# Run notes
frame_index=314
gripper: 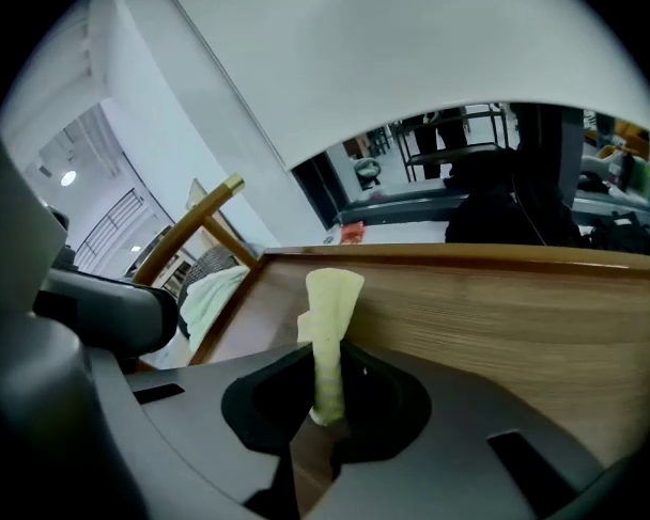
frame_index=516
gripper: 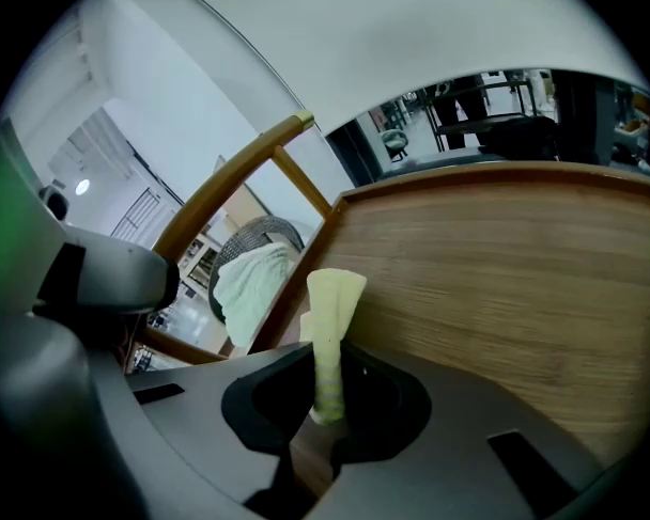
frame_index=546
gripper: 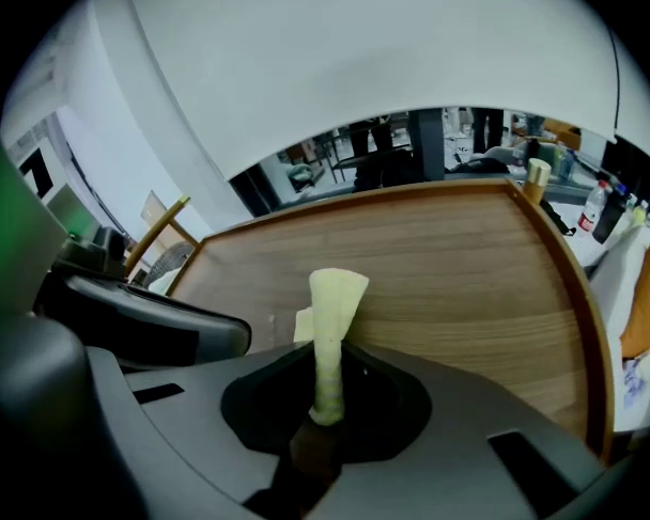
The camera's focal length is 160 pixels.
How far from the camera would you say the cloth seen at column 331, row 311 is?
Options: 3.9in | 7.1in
3.9in

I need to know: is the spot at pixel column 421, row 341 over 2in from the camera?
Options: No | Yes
Yes

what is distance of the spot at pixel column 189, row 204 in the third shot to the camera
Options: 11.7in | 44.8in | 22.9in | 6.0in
22.9in

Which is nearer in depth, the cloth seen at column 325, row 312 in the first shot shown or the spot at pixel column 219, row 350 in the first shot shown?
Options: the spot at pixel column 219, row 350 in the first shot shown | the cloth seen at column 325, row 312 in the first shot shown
the cloth seen at column 325, row 312 in the first shot shown

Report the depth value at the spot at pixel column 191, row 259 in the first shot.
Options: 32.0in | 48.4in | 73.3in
48.4in

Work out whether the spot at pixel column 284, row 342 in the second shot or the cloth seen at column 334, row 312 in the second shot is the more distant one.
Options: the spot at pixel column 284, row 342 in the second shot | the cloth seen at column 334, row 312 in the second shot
the spot at pixel column 284, row 342 in the second shot

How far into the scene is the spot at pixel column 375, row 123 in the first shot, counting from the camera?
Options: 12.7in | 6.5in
12.7in

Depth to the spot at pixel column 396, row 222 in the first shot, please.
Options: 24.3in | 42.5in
24.3in

